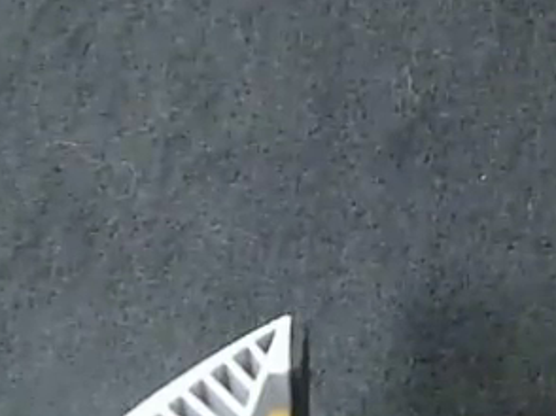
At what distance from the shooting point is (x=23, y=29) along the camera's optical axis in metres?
0.180

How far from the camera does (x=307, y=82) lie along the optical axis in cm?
16.3

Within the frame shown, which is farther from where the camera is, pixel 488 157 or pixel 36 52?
pixel 36 52

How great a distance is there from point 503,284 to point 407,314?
0.018 m

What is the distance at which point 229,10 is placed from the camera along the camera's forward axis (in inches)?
6.70

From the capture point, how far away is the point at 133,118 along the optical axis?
170mm

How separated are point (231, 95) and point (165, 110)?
0.044 feet

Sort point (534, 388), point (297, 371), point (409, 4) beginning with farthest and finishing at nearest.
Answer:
point (409, 4) → point (534, 388) → point (297, 371)

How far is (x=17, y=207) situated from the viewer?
0.172 meters

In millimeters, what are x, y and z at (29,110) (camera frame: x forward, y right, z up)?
(176, -49, 19)

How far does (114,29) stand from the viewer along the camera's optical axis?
6.90 inches

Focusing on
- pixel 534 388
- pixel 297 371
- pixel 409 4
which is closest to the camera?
pixel 297 371

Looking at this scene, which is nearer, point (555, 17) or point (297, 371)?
point (297, 371)

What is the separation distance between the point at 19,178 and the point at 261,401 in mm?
87

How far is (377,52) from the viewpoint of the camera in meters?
0.161

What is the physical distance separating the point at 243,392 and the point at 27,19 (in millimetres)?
105

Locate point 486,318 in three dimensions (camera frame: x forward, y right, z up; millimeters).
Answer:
(146, 36, -19)

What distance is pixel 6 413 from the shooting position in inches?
6.41

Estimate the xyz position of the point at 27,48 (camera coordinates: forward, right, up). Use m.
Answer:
(0.179, -0.050, 0.032)

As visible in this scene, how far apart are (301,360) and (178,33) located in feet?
0.267

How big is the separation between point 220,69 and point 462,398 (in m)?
0.077

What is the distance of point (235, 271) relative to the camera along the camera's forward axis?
15.8cm
